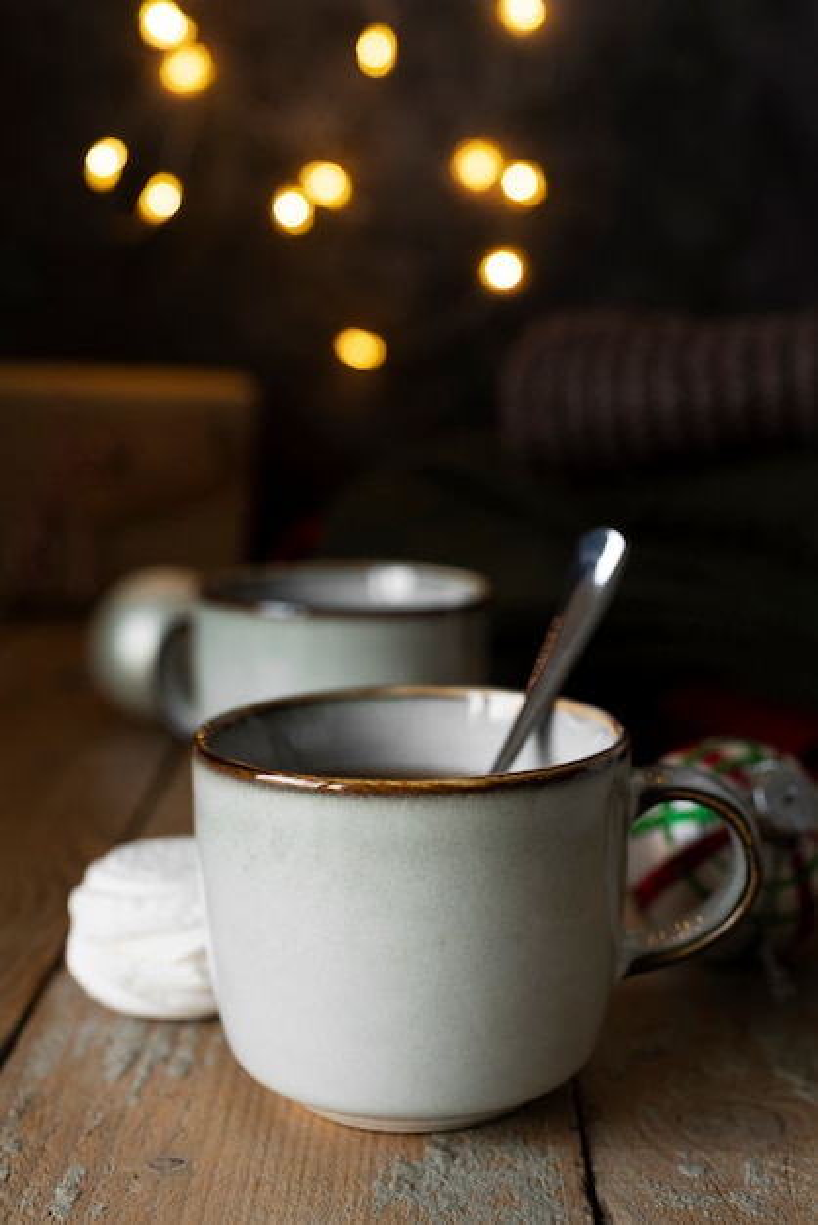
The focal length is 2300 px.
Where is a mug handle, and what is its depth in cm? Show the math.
Location: (727, 891)
Edge pixels: (687, 955), (707, 773)
Span in the image = sqrt((707 - 687)^2 + (955 - 773)^2) = 183 px
Actual span ≈ 3.9 cm
Distance = focal length * actual span / span in the image = 2300 * 3.9 / 183 = 49.0 cm
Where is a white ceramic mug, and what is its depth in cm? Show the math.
Location: (429, 895)
Edge pixels: (210, 910), (758, 875)
Span in the image = sqrt((758 - 210)^2 + (910 - 875)^2) = 549 px
Actual span ≈ 10.9 cm
Distance = focal length * actual span / span in the image = 2300 * 10.9 / 549 = 45.7 cm
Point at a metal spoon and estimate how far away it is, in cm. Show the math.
Location: (568, 633)
Edge pixels: (498, 773), (615, 529)
Span in the image = sqrt((615 - 498)^2 + (773 - 529)^2) = 271 px
Actual span ≈ 6.2 cm
Distance = focal length * actual span / span in the image = 2300 * 6.2 / 271 = 52.6 cm
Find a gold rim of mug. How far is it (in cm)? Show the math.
Location: (400, 783)
Edge pixels: (192, 744), (627, 744)
Span in the image = 627 - 192 = 435 px
Actual span ≈ 8.8 cm
Distance = focal length * actual span / span in the image = 2300 * 8.8 / 435 = 46.5 cm
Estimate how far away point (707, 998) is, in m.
0.542
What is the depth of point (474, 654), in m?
0.656
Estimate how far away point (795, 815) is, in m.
0.544
